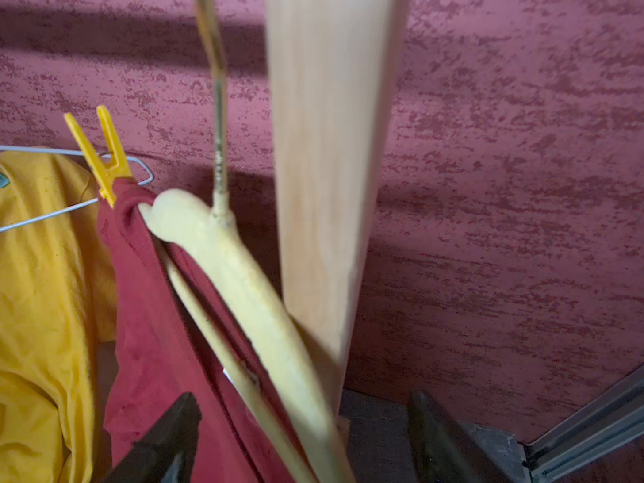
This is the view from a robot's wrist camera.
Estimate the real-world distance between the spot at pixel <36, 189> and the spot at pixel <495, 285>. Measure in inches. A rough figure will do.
It's about 19in.
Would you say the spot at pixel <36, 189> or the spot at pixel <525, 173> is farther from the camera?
The spot at pixel <36, 189> lies farther out.
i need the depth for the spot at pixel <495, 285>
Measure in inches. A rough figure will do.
It's about 13in away.
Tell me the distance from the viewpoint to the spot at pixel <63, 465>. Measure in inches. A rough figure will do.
The depth is 14in.
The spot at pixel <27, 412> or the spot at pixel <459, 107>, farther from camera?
The spot at pixel <27, 412> is further.
